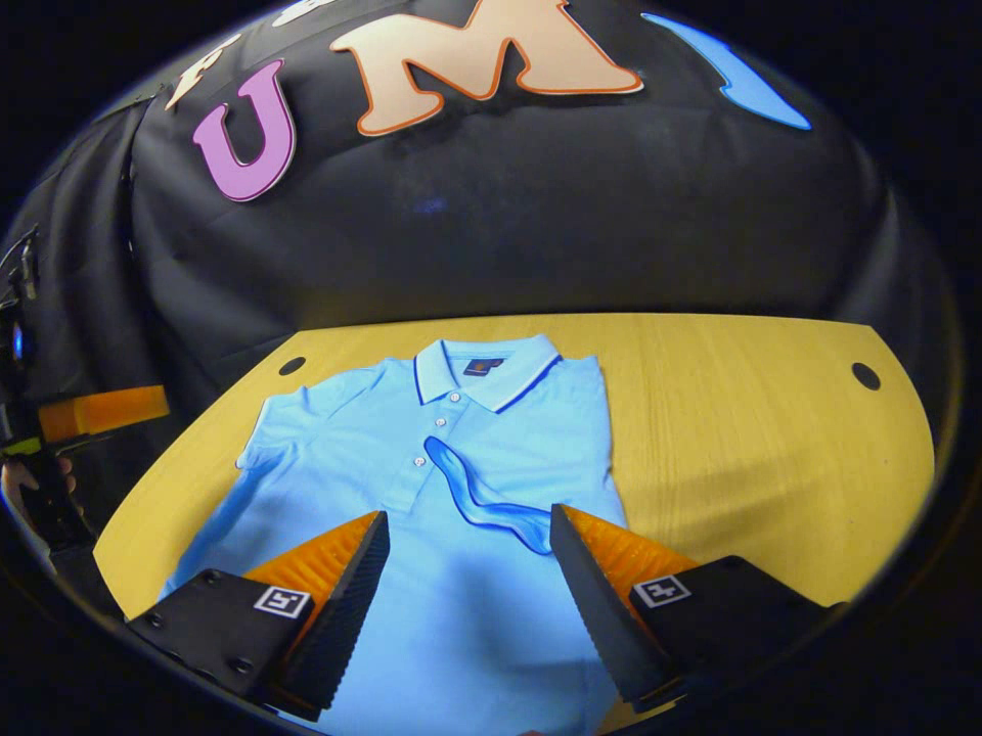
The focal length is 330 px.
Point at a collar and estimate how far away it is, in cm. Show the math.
Location: (532, 354)
Endpoints: (415, 378), (544, 372)
Size in the image = √((544 - 415)² + (378 - 372)²) = 129 px
True size ≈ 14.5 cm
Distance from the camera = focal length × true size / size in the image = 330 × 14.5 / 129 = 37.1 cm
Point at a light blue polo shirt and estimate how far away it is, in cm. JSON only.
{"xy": [441, 453], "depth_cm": 24.0}
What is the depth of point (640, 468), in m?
0.205
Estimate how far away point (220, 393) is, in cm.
72.1
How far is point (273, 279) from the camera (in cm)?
50.8
